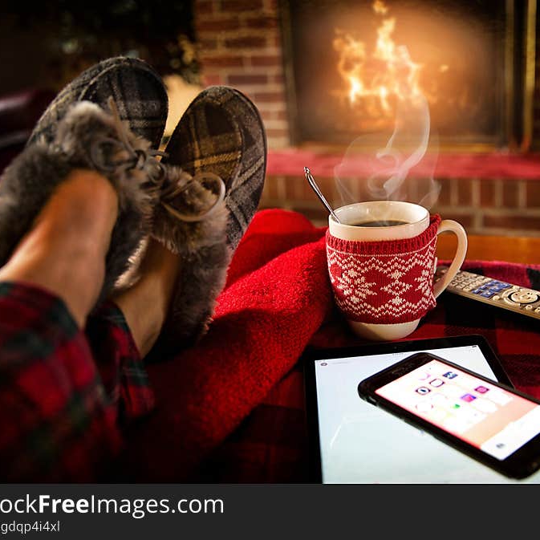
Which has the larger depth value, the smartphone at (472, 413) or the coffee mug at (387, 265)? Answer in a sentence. Of the smartphone at (472, 413) and the coffee mug at (387, 265), the one with the larger depth is the coffee mug.
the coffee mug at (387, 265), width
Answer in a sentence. Side to side, the width of the coffee mug at (387, 265) is about 9.6 cm.
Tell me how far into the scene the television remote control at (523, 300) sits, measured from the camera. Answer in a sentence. The image puts the television remote control at (523, 300) at a depth of 77.7 cm.
